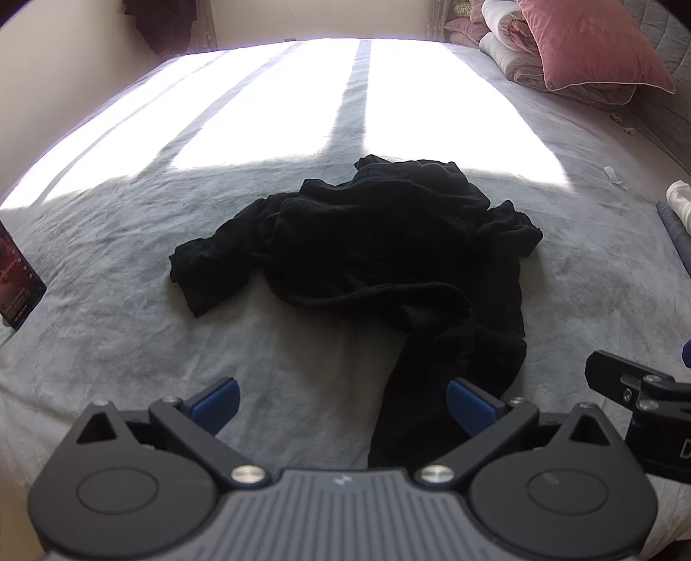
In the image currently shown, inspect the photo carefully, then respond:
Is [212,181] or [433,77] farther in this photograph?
[433,77]

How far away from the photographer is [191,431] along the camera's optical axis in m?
0.074

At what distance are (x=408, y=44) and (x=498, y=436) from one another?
145.6cm

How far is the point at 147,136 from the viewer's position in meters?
0.509

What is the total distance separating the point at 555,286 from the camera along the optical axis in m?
0.253

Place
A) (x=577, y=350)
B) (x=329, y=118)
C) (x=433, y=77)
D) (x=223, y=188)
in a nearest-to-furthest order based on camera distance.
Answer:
(x=577, y=350) → (x=223, y=188) → (x=329, y=118) → (x=433, y=77)

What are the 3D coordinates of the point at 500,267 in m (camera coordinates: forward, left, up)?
(0.259, -0.138, 0.032)

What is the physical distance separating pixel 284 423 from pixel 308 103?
1.832ft

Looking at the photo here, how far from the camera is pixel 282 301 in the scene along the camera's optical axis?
25.3 cm

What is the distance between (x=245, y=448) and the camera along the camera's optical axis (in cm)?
18.5

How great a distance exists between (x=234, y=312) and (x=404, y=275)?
0.449 ft

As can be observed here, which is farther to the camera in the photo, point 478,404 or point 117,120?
point 117,120

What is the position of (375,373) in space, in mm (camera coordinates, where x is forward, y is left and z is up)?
(213, -21, -46)

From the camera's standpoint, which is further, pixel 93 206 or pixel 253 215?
pixel 93 206

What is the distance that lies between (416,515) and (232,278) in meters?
0.240

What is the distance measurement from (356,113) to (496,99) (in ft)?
1.184

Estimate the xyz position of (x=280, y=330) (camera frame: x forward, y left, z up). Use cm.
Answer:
(23.7, 4.6, -2.0)

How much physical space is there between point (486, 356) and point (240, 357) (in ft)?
0.561

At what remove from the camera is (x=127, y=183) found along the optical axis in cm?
39.4

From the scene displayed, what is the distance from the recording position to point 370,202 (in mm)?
250

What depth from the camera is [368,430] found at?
0.628 feet

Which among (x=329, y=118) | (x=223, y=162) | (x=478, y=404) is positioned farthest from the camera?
(x=329, y=118)

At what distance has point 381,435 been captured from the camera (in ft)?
0.605
